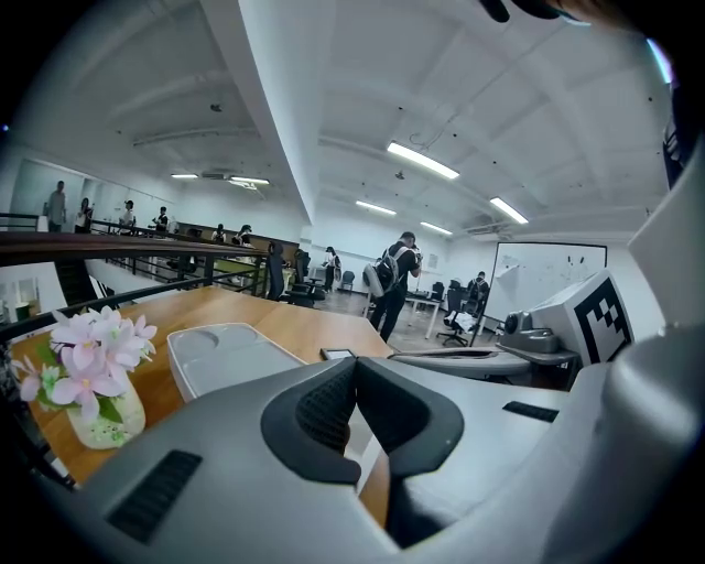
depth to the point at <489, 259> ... 4797mm
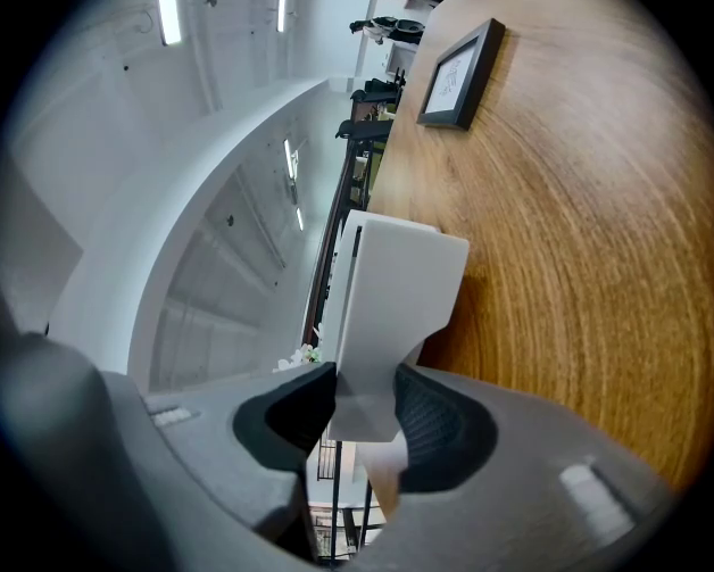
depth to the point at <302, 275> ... 4972mm
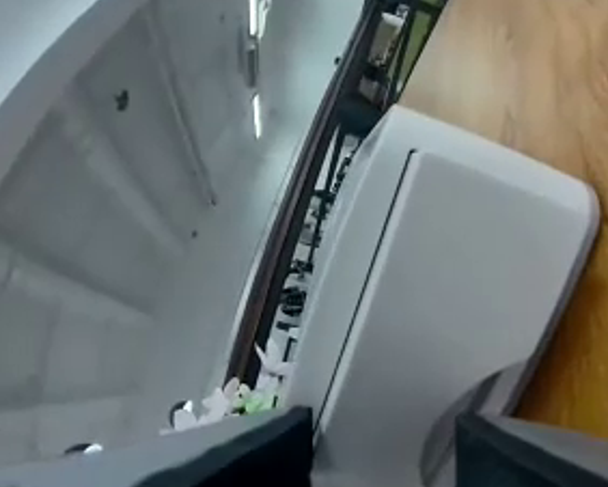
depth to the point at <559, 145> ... 123mm
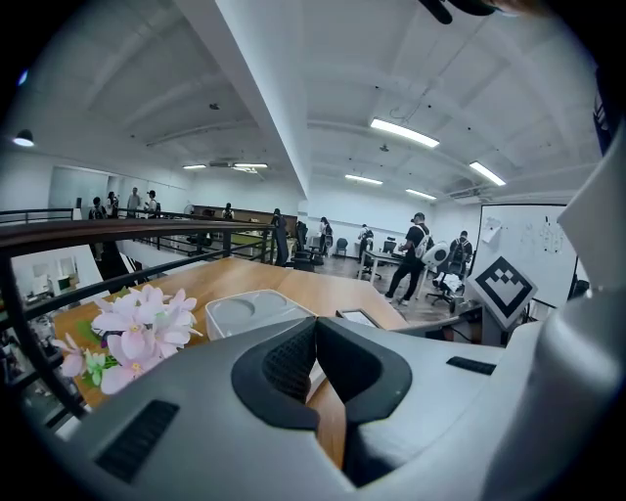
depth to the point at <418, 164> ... 3540mm
